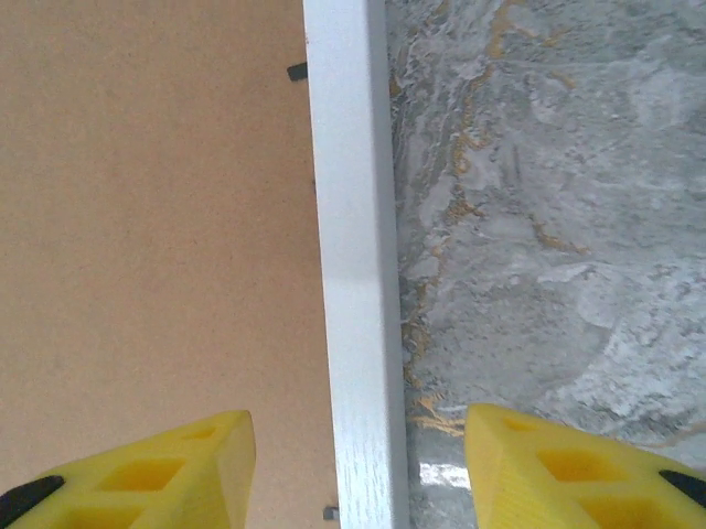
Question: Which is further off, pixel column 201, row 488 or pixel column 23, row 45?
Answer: Pixel column 23, row 45 is further away.

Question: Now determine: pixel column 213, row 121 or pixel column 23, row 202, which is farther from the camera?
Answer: The more distant is pixel column 23, row 202.

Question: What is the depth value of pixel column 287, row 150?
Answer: 153 mm.

